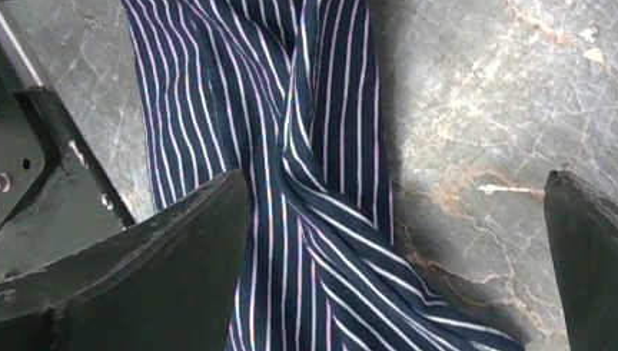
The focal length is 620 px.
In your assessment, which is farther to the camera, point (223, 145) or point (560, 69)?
point (223, 145)

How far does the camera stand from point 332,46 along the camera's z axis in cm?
21.9

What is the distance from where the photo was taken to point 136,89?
31.2cm

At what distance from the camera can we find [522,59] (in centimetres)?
20.8

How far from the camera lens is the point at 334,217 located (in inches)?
8.54

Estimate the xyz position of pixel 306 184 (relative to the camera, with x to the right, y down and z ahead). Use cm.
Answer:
(0.0, 0.3, 22.1)

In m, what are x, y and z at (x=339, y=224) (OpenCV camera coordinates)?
(0.011, 0.016, 0.217)

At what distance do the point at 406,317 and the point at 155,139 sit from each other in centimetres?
14.3

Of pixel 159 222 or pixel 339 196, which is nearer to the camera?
pixel 159 222

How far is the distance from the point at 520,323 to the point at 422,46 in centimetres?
10.7

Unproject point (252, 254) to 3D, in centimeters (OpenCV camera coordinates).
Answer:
(-2.1, 3.1, 25.8)

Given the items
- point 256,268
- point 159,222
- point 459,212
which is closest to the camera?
point 159,222

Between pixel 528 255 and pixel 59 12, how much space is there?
26.9 cm

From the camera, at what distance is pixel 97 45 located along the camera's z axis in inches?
12.81

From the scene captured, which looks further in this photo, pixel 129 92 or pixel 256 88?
pixel 129 92

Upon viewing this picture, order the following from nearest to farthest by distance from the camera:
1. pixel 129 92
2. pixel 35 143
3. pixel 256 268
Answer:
pixel 256 268
pixel 129 92
pixel 35 143

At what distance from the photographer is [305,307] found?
0.806 ft

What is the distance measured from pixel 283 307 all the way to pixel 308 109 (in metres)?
0.08

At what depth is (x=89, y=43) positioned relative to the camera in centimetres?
32.9

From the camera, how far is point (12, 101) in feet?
1.14

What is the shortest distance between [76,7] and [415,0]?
19.1 cm

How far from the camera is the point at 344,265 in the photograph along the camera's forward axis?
219 mm

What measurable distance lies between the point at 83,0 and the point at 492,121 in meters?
0.22
